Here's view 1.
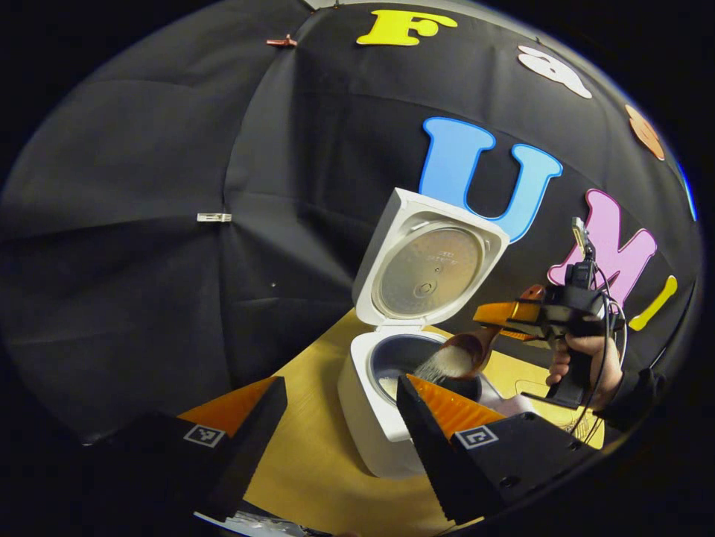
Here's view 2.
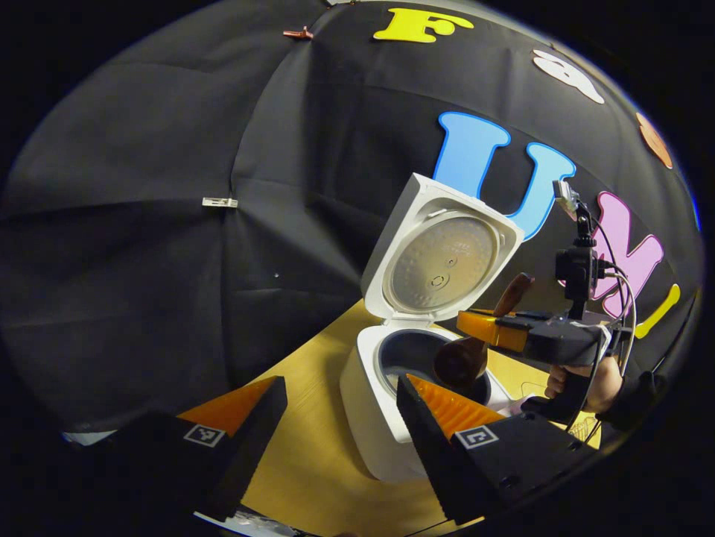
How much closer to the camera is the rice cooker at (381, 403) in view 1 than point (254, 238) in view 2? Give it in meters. 0.372
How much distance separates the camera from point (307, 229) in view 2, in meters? 0.693
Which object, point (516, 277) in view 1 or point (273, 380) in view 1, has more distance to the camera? point (516, 277) in view 1
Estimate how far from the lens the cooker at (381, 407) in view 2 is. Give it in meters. 0.228
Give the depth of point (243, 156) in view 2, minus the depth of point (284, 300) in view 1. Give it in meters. -0.303
